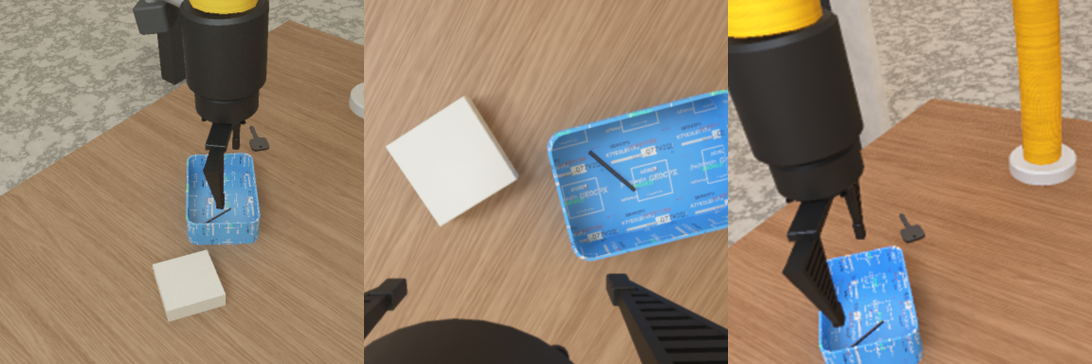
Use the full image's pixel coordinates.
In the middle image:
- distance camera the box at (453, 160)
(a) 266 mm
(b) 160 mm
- a
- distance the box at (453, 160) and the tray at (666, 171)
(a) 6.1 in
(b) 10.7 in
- a
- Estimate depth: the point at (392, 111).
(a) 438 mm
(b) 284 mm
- b
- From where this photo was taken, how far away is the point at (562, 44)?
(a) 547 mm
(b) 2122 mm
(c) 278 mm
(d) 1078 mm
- c
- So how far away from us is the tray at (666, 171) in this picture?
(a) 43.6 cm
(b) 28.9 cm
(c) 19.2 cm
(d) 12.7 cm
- b
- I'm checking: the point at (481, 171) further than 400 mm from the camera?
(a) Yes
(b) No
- b
